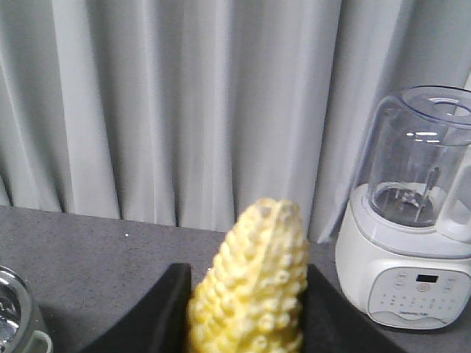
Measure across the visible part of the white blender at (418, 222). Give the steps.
Physical span: about 38.2 cm
Endpoints: (387, 325), (460, 89)
Apparent span = sqrt((460 - 387)^2 + (325 - 89)^2) = 247 px
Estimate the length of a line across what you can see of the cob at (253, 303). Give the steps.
Physical span: about 2.5 cm
Endpoints: (189, 300), (301, 306)
Apparent span = sqrt((301 - 189)^2 + (306 - 300)^2) = 112 px
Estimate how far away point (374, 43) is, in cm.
65.9
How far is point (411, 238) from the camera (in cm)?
63.3
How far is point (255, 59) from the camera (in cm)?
71.3
